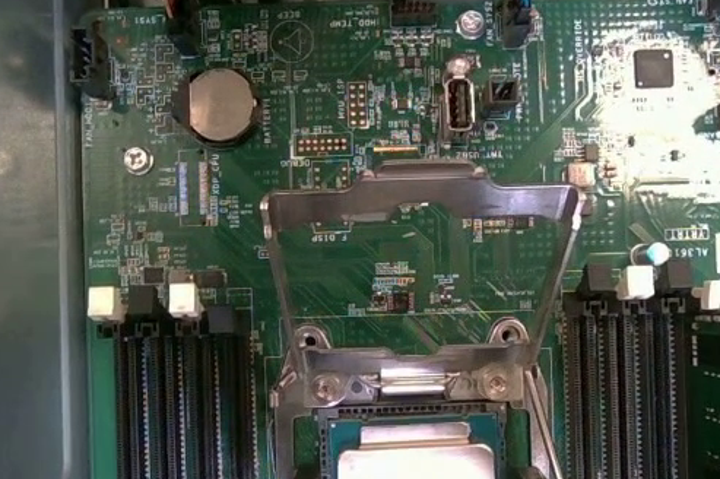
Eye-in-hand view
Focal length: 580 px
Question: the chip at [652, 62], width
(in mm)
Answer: 11 millimetres.

